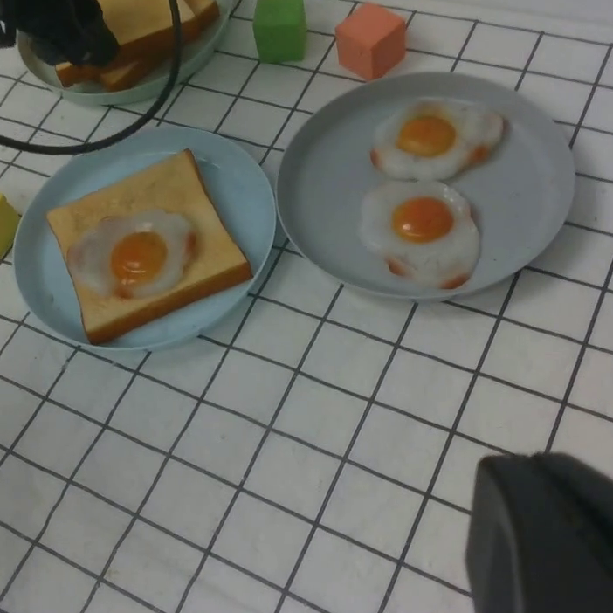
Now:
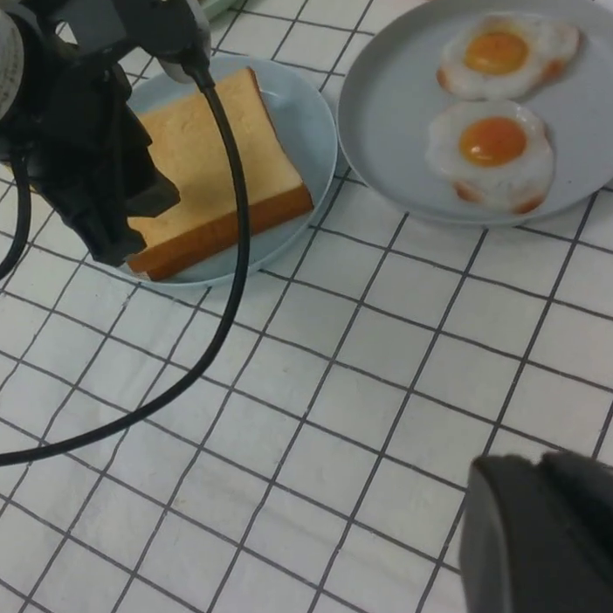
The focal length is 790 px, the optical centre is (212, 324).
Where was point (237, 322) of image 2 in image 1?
[176, 388]
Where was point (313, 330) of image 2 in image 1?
[250, 397]
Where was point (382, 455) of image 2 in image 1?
[317, 525]
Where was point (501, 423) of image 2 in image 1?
[431, 494]
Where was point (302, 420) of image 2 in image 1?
[238, 488]
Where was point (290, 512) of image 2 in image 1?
[225, 583]
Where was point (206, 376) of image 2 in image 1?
[144, 442]
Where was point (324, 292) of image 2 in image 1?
[262, 359]
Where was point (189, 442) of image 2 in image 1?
[124, 510]
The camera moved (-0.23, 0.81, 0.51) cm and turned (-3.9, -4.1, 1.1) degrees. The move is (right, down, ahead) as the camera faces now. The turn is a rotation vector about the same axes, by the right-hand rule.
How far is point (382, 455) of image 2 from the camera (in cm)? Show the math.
In image 1: (317, 525)
Lens distortion: small
With the camera's turn undone = (317, 525) rotated by (3.9, 4.1, -1.1) degrees = (377, 468)
Disparity in y = 468 - 455 = 13 px
Pixels from centre = 468 - 324 = 144 px
Depth = (focal length * move down - pixels from centre * move ahead) / disparity = (790 * 0.81 - 144 * 0.51) / 13 = (639.9 - 73.44) / 13 = 566.46 / 13 = 43.6 cm
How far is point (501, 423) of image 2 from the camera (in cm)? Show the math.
In image 1: (431, 494)
Lens distortion: small
With the camera's turn undone = (431, 494) rotated by (3.9, 4.1, -1.1) degrees = (493, 437)
Disparity in y = 437 - 423 = 14 px
Pixels from centre = 437 - 324 = 113 px
Depth = (focal length * move down - pixels from centre * move ahead) / disparity = (790 * 0.81 - 113 * 0.51) / 14 = (639.9 - 57.63) / 14 = 582.27 / 14 = 41.6 cm
